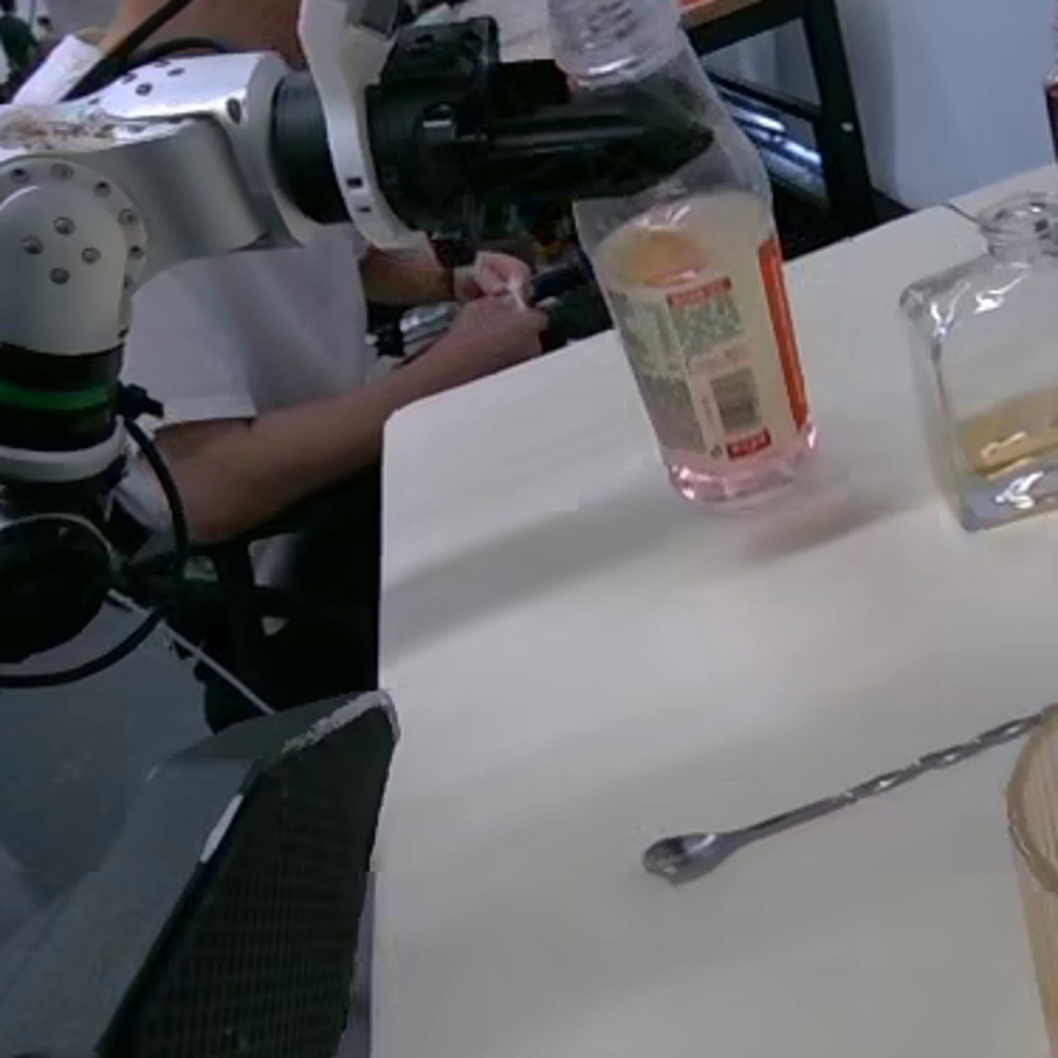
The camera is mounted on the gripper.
The liquid at (689, 272) width? Reply in plain English.
It's about 2.6 in across.
What's the distance to the liquid at (689, 272) from the camera position? Reply in plain English.
Around 16.2 in.
